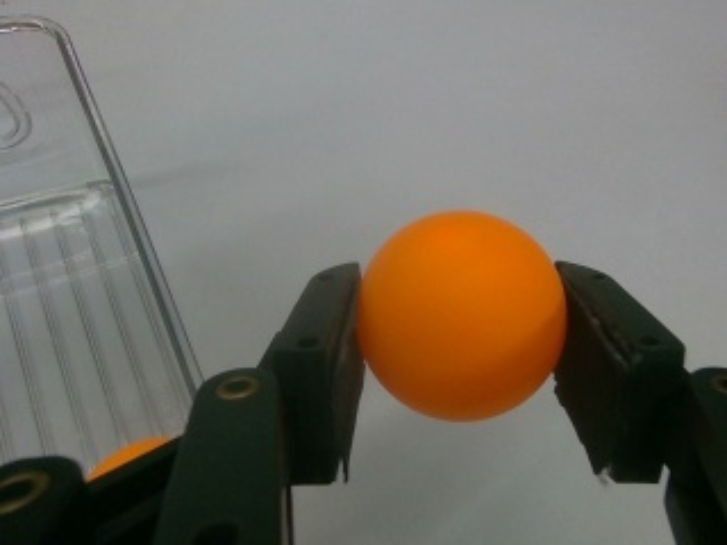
Question: Checking: how far is pixel (164, 205) from my camera right now? Tell me briefly.
Answer: The range from the camera to pixel (164, 205) is 0.211 m.

Question: Pixel (160, 135) and pixel (416, 62): which one is nearer to the camera? Answer in a sentence.
Answer: Of pixel (160, 135) and pixel (416, 62), the lower depth value goes to pixel (160, 135).

Question: Please compare pixel (207, 348) and pixel (410, 46) and say which is nearer to the camera. Answer in a sentence.
Answer: In this photo, of pixel (207, 348) and pixel (410, 46), the one closer to the camera is pixel (207, 348).

Question: What's the z-distance of pixel (105, 162) from the camera? Tell me briefly.
Answer: The z-distance from the camera to pixel (105, 162) is 0.215 m.

Question: Find the depth of pixel (160, 230). Tell me briefly.
Answer: The distance between the lens and pixel (160, 230) is 0.206 m.

Question: Determine the distance from pixel (416, 62) to pixel (160, 135). Tell me briefly.
Answer: The distance of pixel (416, 62) from pixel (160, 135) is about 0.141 m.

